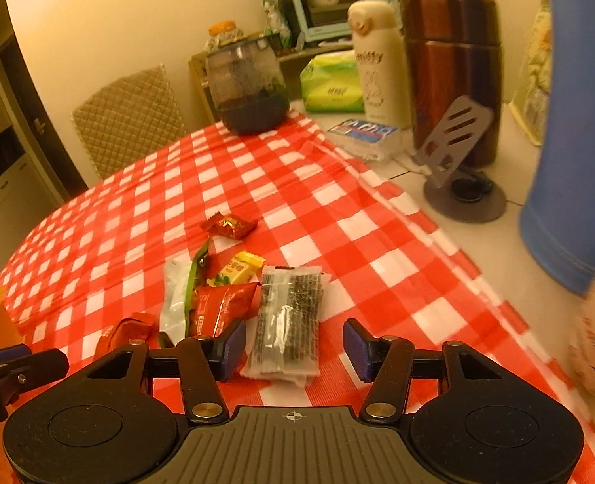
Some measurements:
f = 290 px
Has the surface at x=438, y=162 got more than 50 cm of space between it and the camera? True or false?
false
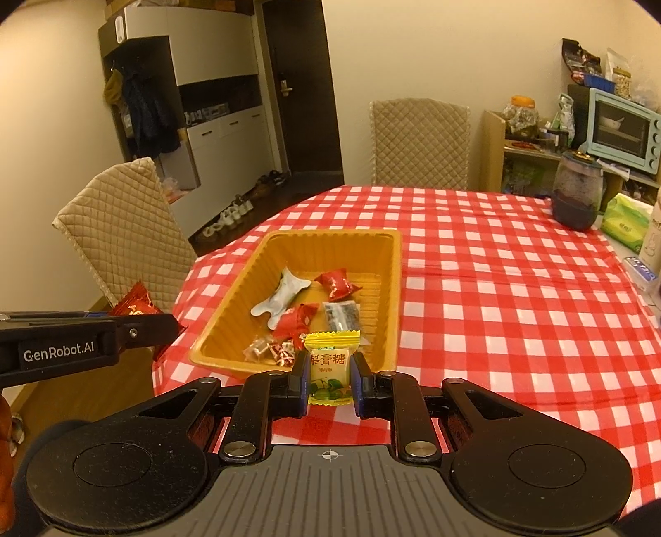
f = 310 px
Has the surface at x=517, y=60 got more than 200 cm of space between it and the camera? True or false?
false
